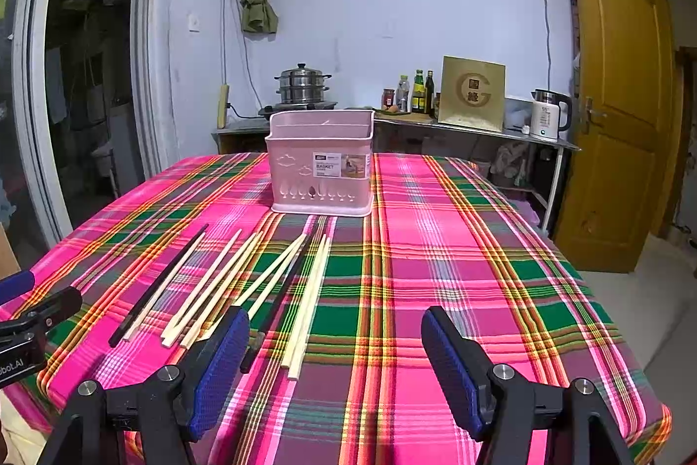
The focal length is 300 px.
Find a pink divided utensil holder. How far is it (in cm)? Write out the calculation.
Pixel: (320, 151)
Endpoints: (269, 162), (371, 163)
Size in pixels = sqrt((371 - 269)**2 + (163 - 162)**2) = 102 px
Real size ~ 14.1 cm
Depth = focal length * real size / size in pixels = 300 * 14.1 / 102 = 41.5 cm
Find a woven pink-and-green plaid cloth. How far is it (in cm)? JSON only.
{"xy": [353, 449], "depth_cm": 14.5}
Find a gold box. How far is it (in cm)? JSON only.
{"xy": [473, 84], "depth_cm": 108.2}
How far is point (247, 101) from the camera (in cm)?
166.9
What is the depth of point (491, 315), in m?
0.24
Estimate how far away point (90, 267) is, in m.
0.31
